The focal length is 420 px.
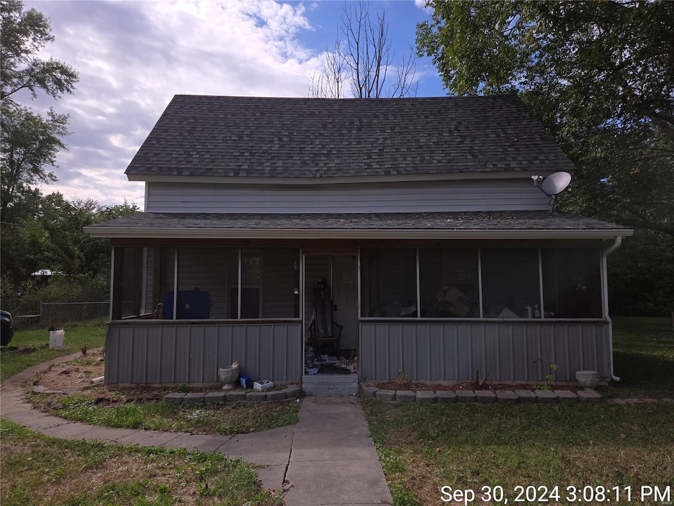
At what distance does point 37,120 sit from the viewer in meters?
22.2

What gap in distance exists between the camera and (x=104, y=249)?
25.9 meters

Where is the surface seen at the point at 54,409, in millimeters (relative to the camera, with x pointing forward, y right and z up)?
(6367, -4298, -2377)

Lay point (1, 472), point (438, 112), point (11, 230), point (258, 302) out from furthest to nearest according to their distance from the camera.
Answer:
point (11, 230), point (438, 112), point (258, 302), point (1, 472)

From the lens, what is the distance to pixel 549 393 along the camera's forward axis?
21.5 ft

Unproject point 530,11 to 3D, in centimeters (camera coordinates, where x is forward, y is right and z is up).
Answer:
(1006, 464, 580)

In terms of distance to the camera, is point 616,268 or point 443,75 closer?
point 443,75

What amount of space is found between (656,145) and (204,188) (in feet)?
44.9

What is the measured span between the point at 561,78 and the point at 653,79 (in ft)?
7.61

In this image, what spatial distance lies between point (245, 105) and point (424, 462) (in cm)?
1048

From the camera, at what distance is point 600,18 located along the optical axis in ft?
32.3

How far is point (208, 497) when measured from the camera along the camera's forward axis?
146 inches

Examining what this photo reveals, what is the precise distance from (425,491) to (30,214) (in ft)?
85.9

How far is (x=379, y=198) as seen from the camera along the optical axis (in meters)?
9.48

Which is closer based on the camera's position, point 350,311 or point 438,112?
point 350,311

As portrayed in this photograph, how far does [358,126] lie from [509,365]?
7.07 metres

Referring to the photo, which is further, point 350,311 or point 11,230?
point 11,230

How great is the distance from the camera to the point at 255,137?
10.6m

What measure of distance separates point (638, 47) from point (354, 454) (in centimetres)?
1171

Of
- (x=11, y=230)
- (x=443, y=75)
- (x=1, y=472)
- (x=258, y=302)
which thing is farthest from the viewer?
(x=11, y=230)

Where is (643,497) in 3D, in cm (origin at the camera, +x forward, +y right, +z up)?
(366, 268, -213)

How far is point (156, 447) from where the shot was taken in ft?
15.9

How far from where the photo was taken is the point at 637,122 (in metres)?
12.2
